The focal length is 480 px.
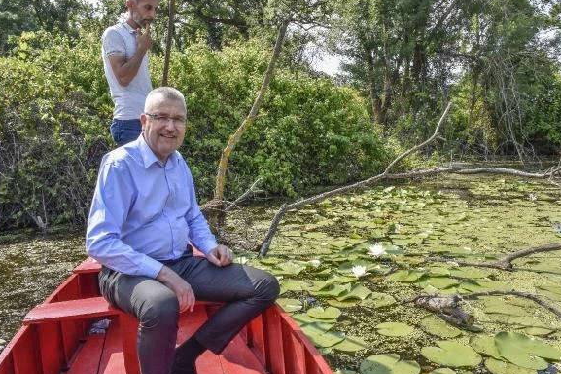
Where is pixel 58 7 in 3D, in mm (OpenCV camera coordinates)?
(-9447, -7645, 20510)

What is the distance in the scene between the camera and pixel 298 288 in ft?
11.8

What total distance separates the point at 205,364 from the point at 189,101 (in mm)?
5490

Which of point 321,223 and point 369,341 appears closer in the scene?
point 369,341

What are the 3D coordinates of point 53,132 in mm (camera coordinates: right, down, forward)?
(-2823, -673, 6007)

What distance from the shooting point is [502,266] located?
359 cm

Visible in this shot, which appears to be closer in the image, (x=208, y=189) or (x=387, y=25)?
(x=208, y=189)

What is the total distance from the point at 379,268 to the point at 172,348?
8.31 ft

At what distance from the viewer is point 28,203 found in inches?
232

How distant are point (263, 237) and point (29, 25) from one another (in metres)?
17.9

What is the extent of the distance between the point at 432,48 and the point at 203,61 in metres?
9.57

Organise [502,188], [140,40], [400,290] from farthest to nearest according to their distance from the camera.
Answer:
[502,188], [400,290], [140,40]

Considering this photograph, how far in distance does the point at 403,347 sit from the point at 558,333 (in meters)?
0.91

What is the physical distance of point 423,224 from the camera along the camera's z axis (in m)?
5.56

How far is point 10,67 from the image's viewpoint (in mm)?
6069

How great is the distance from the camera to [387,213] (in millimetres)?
6294

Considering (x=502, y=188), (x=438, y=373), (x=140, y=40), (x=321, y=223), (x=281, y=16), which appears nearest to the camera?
(x=438, y=373)

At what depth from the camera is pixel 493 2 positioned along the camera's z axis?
13.1m

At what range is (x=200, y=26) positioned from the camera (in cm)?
1756

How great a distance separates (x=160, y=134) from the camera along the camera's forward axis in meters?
2.00

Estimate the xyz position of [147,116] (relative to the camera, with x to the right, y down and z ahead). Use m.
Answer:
(-0.56, -0.29, 2.01)

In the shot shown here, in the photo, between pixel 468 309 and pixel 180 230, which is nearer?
pixel 180 230

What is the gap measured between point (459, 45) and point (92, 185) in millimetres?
12512
